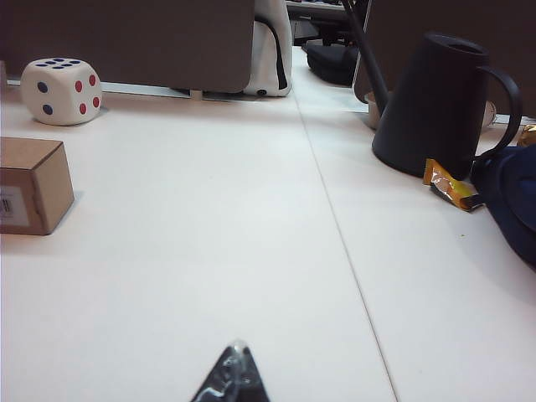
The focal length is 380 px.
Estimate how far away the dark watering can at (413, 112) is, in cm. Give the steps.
Physical span ≈ 18.5 cm
Edges: (394, 167), (441, 34)
Span in pixels = sqrt((441 - 394)^2 + (167 - 34)^2) = 141 px
Depth = focal length * physical span / span in pixels = 380 * 18.5 / 141 = 49.9 cm
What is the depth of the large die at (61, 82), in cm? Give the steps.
Physical span ≈ 10.1 cm
Edges: (61, 58), (61, 125)
Span in pixels = 125 - 58 = 67 px
Depth = focal length * physical span / span in pixels = 380 * 10.1 / 67 = 57.3 cm
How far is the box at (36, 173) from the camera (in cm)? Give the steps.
Physical span ≈ 8.8 cm
Edges: (36, 140), (36, 234)
Span in pixels = 234 - 140 = 94 px
Depth = focal length * physical span / span in pixels = 380 * 8.8 / 94 = 35.6 cm
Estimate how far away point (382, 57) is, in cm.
67.6
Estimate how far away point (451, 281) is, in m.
0.34
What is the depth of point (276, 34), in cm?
72.3
